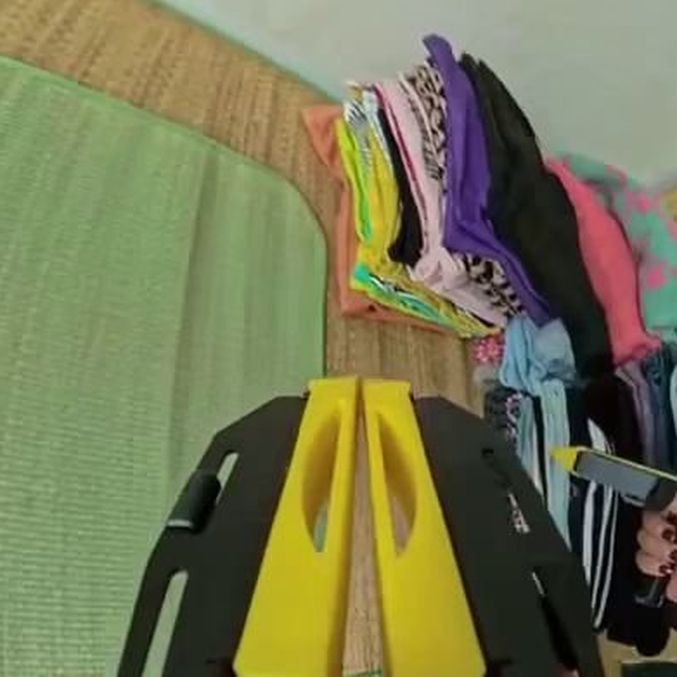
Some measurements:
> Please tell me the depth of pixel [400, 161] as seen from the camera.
764 millimetres
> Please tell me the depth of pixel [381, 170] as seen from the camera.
788 millimetres
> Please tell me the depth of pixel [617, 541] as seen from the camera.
699 millimetres
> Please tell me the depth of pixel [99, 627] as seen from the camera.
417 millimetres
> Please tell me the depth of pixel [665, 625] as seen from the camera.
584 millimetres
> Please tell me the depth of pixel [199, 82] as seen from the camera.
792 millimetres
